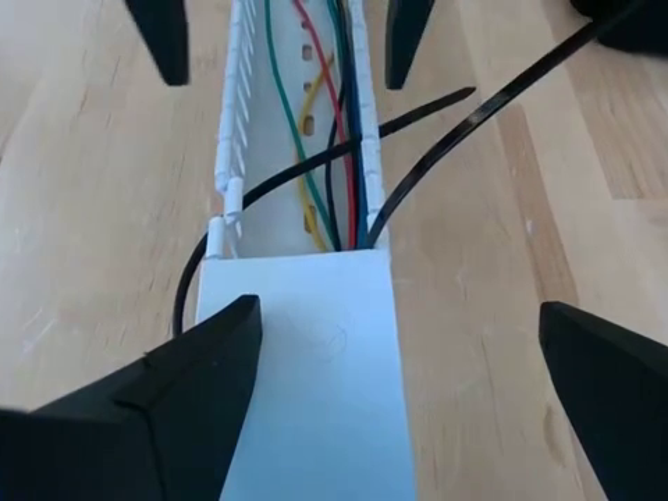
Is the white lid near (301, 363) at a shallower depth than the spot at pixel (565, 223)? yes
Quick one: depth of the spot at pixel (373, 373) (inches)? 3.7 inches
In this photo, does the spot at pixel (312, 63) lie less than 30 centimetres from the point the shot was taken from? yes
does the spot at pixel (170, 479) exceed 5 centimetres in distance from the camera yes
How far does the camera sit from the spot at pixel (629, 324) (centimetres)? 15.3 centimetres
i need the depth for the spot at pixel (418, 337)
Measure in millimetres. 153 millimetres
